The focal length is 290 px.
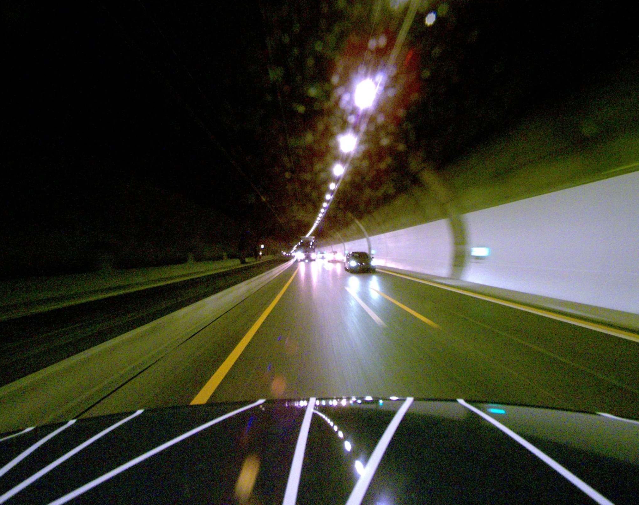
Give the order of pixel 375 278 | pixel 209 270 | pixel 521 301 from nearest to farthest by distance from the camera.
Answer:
pixel 521 301
pixel 375 278
pixel 209 270

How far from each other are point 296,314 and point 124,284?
11.4 meters

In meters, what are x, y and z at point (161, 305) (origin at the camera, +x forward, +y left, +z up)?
(9.56, 5.33, -1.76)

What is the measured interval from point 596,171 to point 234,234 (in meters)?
32.7

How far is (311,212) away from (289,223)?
14.6m

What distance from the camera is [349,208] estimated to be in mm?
30905

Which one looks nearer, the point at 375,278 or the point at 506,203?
the point at 506,203

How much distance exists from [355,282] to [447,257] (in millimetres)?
4946

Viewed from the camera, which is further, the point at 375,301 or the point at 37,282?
the point at 37,282

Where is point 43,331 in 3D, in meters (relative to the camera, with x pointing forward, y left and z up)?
(6.56, 6.43, -1.84)

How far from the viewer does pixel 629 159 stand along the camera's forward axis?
605 cm

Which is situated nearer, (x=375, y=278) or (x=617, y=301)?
(x=617, y=301)

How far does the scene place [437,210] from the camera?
1495 centimetres

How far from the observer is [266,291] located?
40.4 feet

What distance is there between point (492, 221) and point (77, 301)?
51.4 feet

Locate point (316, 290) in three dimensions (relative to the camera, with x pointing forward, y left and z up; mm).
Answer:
(12144, 120, -1588)

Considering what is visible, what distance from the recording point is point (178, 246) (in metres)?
21.1

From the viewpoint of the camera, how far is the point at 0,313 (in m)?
8.21

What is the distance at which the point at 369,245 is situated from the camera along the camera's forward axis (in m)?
34.1

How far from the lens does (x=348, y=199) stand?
27.9 meters

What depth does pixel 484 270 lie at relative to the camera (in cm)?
1175

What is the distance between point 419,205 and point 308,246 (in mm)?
31068

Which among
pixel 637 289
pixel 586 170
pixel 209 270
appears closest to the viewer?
pixel 637 289
